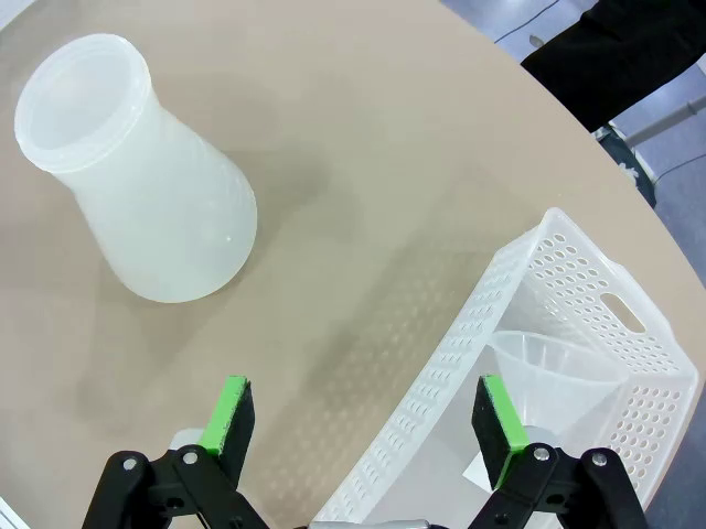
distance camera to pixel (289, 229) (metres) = 0.26
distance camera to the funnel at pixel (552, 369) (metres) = 0.29
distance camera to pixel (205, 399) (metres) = 0.24
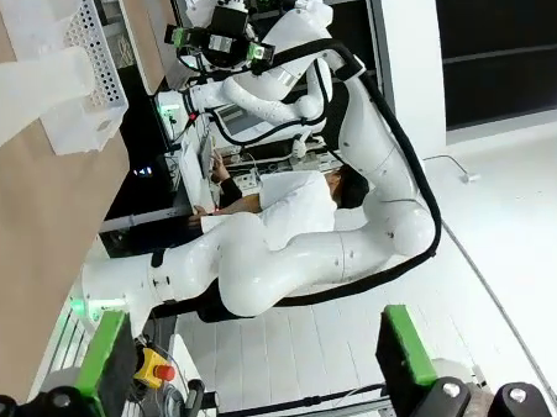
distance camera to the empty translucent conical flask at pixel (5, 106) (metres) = 0.35
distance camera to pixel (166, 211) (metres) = 2.06
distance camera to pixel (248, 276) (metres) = 0.81
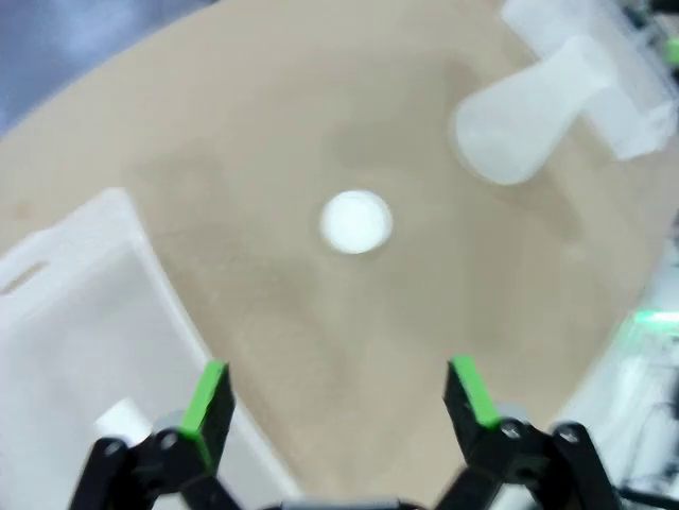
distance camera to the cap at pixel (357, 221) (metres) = 0.33
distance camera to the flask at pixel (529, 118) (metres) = 0.41
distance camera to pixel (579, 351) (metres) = 0.37
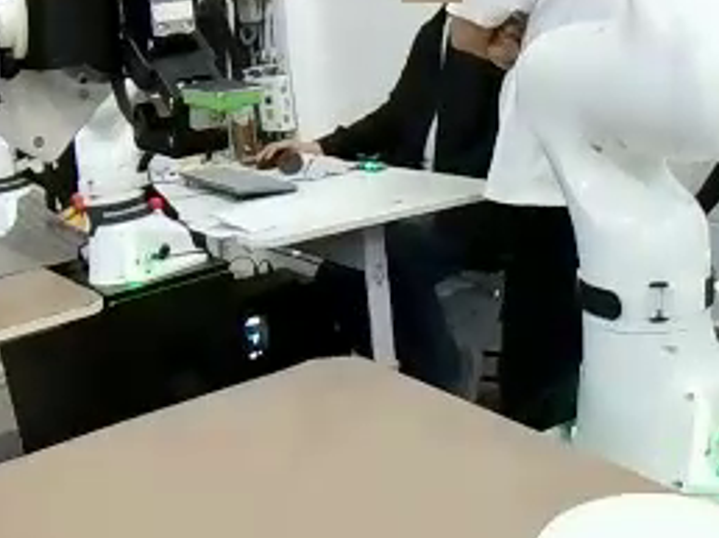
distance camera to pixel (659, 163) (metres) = 0.79
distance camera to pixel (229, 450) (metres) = 0.71
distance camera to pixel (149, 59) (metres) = 0.46
